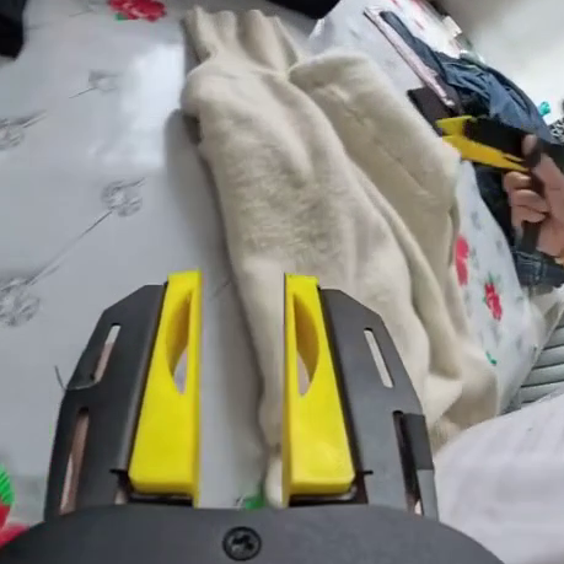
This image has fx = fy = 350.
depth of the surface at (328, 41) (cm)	54.4
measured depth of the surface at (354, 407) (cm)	7.7
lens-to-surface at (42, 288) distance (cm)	19.3
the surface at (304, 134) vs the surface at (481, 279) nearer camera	surface at (304, 134)
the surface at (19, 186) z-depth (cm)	19.8
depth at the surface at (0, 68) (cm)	20.3
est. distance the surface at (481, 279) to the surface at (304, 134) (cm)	44.8
